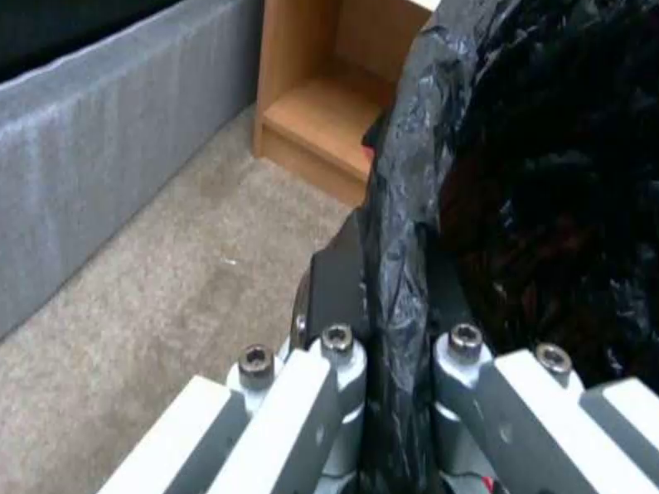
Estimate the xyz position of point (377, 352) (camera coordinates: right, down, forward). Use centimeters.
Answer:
(1.2, 1.9, 9.8)

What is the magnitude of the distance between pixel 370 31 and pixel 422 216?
807 millimetres

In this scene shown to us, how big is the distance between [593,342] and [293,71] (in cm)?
62.1

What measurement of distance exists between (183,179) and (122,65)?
7.45 inches

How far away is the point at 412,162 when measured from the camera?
0.360ft

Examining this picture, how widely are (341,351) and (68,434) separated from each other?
0.414 meters

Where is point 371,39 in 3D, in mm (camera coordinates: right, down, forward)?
(88, -326, 845)

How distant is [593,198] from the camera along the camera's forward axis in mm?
192

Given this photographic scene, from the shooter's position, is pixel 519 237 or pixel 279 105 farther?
pixel 279 105

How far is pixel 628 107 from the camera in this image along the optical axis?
0.170m

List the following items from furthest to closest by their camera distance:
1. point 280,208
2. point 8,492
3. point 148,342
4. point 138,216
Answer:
point 280,208
point 138,216
point 148,342
point 8,492

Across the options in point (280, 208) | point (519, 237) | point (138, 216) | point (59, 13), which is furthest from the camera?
point (280, 208)

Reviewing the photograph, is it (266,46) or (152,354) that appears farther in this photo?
(266,46)

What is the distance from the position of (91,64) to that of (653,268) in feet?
1.699

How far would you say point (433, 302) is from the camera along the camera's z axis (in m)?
0.105

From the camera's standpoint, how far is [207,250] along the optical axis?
1.876ft

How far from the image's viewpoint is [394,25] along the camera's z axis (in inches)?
31.98

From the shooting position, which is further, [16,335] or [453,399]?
[16,335]

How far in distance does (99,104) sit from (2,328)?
0.201 meters

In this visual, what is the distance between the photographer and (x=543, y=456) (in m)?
0.069

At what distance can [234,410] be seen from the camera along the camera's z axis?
3.33 inches

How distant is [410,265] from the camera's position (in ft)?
0.331

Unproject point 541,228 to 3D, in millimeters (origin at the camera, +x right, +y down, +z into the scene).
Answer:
(106, -7, 201)
